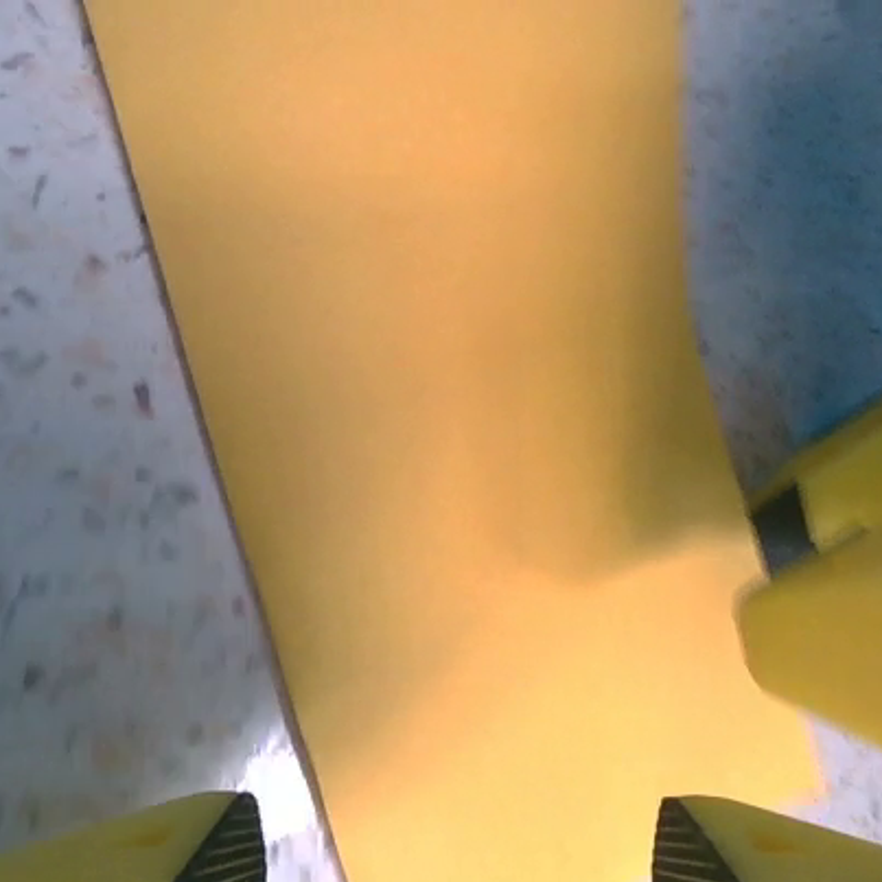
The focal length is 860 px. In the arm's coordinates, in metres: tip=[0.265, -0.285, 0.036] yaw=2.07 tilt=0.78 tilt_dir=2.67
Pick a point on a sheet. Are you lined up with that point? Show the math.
Sheet: pixel (447, 438)
Going straight down, the gripper lands at: (328, 767)
Offset right in the picture ≈ 0.019 m
Offset up in the picture ≈ 0.045 m
Picture right, in the arm's axes = (cos(yaw), sin(yaw)) = (cos(2.07), sin(2.07)) = (-0.479, 0.878)
Picture up, in the arm's axes = (-sin(yaw), cos(yaw)) = (-0.878, -0.479)
Move = offset right × picture right + offset up × picture up = 0.019 × (-0.479, 0.878) + 0.045 × (-0.878, -0.479) = (-0.049, -0.005) m
New position = tip + move = (0.265, -0.285) + (-0.049, -0.005) = (0.216, -0.290) m
Distance to move = √((-0.049)² + (-0.005)²) = 0.049 m
Lined up (within 0.02 m)? 0.049 ≥ 0.02, so no
